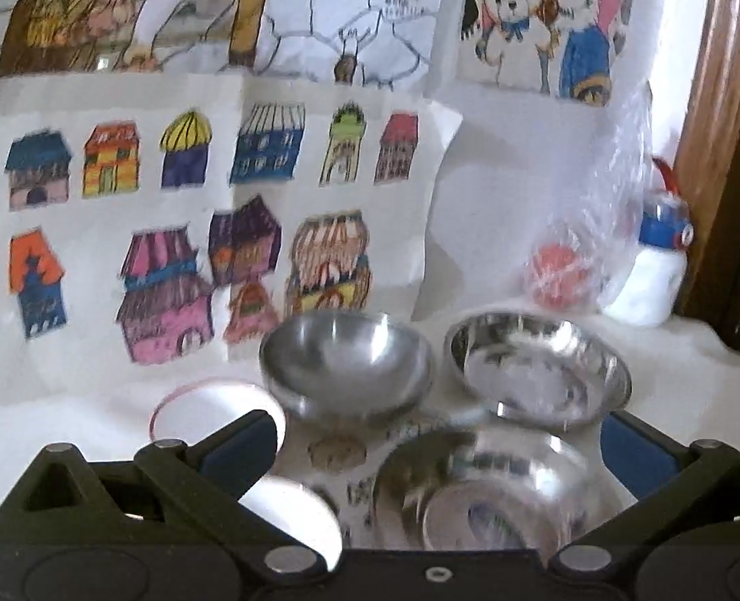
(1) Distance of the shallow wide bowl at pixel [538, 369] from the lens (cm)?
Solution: Roughly 43.1 centimetres from the viewpoint.
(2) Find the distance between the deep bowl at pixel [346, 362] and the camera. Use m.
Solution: Around 0.384 metres.
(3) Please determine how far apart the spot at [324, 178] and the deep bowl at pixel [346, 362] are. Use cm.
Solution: Around 14.7 centimetres, point to point.
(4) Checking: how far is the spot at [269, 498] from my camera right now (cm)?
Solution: Maybe 26.0 centimetres.
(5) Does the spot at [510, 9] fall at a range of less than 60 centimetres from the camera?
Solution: yes
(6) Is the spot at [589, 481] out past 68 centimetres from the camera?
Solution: no
